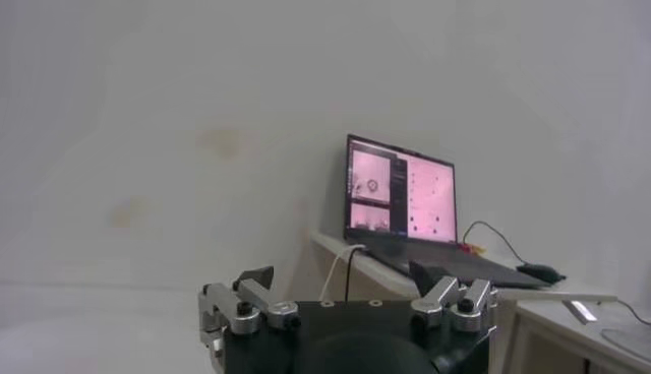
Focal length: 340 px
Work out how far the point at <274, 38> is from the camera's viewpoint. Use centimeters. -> 75.5 centimeters.
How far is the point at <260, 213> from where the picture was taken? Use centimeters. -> 76.9 centimeters.
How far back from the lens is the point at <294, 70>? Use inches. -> 30.7 inches.
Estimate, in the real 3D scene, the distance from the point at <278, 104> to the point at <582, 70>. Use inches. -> 47.3 inches.
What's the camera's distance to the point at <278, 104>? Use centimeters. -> 76.9 centimeters.
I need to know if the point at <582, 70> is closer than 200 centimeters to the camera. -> Yes.
